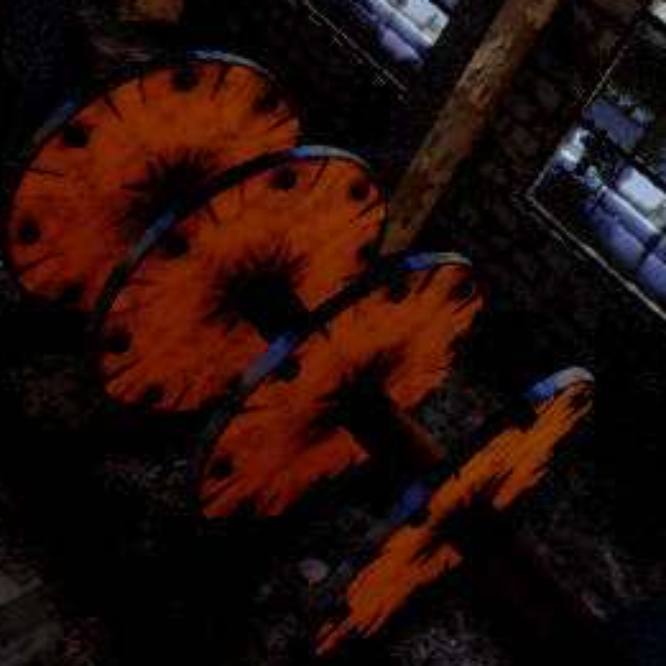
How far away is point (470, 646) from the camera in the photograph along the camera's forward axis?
5.18 metres

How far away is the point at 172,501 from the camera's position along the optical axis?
5.18 meters

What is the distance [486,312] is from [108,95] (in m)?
4.69

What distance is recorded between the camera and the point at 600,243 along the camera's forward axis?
34.5 ft

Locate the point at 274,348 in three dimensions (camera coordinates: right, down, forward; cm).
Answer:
(-22, 6, 375)

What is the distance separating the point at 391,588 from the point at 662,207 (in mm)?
14739

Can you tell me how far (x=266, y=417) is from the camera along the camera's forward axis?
162 inches

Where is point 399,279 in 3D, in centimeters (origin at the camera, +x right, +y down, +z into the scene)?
(35, -26, 396)

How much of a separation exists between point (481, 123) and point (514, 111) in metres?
0.37

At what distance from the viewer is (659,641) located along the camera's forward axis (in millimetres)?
3514

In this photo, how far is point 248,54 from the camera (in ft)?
32.7

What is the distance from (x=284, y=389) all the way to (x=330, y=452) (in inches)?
43.9

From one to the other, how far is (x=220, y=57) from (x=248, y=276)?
1.25 metres

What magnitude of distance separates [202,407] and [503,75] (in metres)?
4.29

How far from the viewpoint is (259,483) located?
4624 mm

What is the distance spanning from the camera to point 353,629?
430cm

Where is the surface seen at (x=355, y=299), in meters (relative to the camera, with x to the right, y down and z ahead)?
(0.13, -0.15, 3.77)

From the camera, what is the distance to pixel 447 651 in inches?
201
